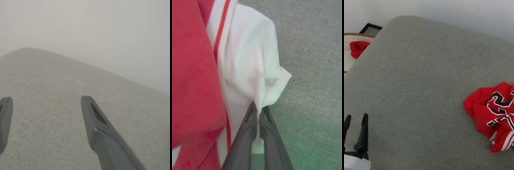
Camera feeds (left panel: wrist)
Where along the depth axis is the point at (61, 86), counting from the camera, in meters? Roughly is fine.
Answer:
Approximately 0.39 m.
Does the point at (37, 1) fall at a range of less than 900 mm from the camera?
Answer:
Yep.
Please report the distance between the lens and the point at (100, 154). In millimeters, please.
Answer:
Approximately 78 mm.
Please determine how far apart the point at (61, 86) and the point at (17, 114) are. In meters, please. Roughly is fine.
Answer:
Approximately 0.13 m.
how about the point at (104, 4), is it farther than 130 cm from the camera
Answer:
Nope.
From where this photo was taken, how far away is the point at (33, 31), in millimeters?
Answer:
Approximately 740 mm.
